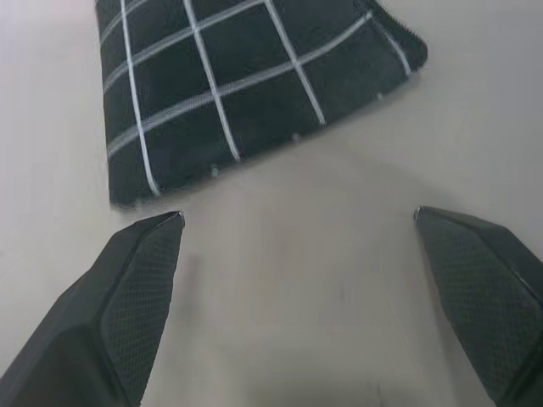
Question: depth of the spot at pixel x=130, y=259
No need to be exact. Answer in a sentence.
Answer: The spot at pixel x=130, y=259 sits about 7 cm away.

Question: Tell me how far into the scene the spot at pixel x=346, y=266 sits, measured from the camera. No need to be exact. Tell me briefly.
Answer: Roughly 10 cm.

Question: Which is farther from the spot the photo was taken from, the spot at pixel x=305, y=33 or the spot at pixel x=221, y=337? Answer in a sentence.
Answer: The more distant is the spot at pixel x=305, y=33.

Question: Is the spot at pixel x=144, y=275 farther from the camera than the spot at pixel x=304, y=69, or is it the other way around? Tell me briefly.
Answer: The spot at pixel x=304, y=69, I'd say.

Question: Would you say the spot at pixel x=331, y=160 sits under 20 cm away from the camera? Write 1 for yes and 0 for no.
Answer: 1

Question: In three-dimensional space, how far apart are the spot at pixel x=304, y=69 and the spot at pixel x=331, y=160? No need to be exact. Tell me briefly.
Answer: Around 4 cm.

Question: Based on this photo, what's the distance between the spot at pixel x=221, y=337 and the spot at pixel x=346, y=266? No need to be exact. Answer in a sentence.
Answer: I'd say 4 cm.

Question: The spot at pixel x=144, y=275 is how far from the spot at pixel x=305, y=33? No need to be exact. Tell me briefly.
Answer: approx 10 cm

